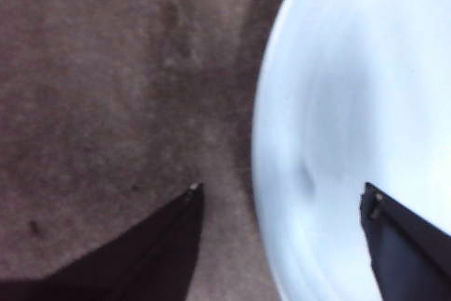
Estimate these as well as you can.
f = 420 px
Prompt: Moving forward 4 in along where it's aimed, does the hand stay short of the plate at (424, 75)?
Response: no

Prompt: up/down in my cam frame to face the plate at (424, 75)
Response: up

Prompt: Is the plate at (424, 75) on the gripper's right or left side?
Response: right

